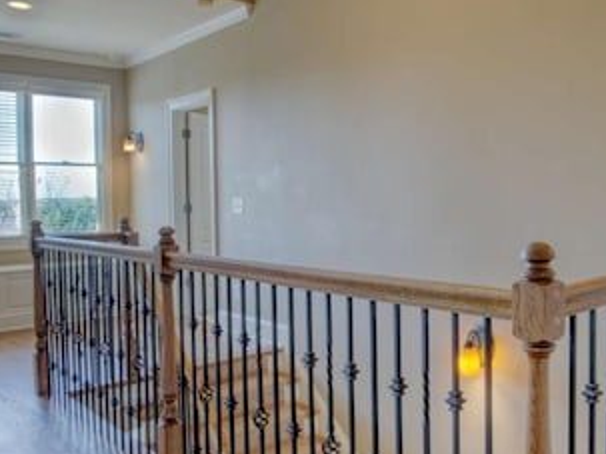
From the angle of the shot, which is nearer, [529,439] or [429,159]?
[529,439]

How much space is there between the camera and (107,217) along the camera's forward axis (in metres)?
7.65

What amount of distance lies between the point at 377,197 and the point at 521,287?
9.12 ft

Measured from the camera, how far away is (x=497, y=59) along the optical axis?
10.4 ft

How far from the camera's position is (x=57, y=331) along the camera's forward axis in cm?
441

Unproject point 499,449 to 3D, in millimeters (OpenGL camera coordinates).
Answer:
(1071, -1213, -3267)

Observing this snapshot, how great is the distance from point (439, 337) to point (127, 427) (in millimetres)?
1807

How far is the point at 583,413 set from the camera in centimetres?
286

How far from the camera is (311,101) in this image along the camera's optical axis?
462 cm

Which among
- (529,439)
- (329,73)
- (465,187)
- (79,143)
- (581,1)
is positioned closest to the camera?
(529,439)

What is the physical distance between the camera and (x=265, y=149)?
16.9 feet

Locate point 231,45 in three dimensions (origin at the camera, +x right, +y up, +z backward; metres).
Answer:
(-0.58, 1.58, -5.61)

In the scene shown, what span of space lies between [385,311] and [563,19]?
6.79 ft

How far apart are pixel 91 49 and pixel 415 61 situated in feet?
14.9

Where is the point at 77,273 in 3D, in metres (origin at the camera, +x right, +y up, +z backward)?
(-1.27, -0.27, -4.00)

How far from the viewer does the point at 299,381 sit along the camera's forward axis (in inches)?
188

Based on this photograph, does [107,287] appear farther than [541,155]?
Yes

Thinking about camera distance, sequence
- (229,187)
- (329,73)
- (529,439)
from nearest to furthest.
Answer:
1. (529,439)
2. (329,73)
3. (229,187)

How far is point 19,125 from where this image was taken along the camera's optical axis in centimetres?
719

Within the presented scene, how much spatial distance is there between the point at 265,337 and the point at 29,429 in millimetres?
1853

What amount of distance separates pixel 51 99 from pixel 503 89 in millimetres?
5610

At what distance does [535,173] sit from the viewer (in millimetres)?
2992

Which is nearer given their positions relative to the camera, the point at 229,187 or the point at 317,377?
the point at 317,377
